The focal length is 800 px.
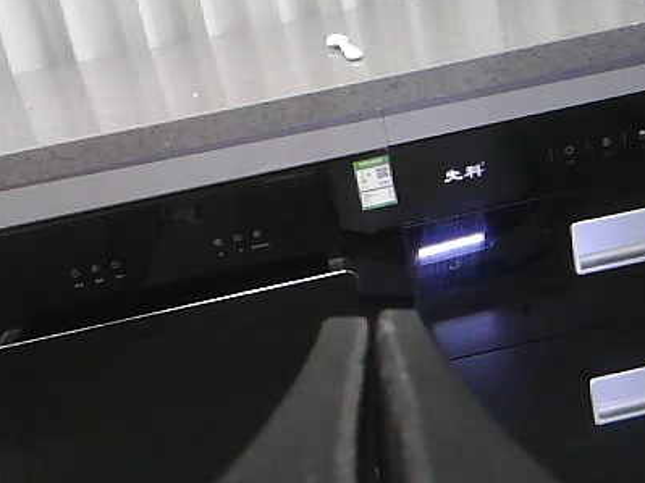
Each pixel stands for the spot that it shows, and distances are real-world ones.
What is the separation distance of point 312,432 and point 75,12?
62.53 inches

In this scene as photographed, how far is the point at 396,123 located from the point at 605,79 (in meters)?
0.26

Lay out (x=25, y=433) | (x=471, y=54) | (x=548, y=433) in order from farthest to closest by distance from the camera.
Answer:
(x=548, y=433), (x=25, y=433), (x=471, y=54)

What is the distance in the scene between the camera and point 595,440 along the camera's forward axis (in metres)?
1.18

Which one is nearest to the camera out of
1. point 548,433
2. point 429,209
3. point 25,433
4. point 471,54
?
point 471,54

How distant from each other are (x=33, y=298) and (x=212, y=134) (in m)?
0.31

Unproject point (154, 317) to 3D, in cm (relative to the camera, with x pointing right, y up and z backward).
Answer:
(-20.8, -9.3, -102.8)

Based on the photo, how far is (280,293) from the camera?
102.5 cm

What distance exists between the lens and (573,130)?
98.8cm

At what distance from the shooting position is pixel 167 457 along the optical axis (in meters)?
1.13

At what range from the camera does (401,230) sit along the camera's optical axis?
3.379ft

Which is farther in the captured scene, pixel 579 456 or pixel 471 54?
pixel 579 456

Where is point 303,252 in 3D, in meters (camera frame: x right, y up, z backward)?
(-0.025, -0.015, -1.034)

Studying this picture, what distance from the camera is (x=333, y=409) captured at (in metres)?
0.09

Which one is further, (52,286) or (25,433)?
(25,433)

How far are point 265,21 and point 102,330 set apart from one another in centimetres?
78.0

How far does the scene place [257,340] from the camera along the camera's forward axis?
1.07 metres

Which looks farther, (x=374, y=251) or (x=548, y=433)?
(x=548, y=433)

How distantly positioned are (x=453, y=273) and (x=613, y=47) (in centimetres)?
35.0

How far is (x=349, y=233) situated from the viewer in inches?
40.47

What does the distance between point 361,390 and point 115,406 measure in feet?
3.44

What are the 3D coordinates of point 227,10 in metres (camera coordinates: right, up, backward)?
(-0.187, 0.450, -1.547)

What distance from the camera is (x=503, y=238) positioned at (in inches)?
41.07
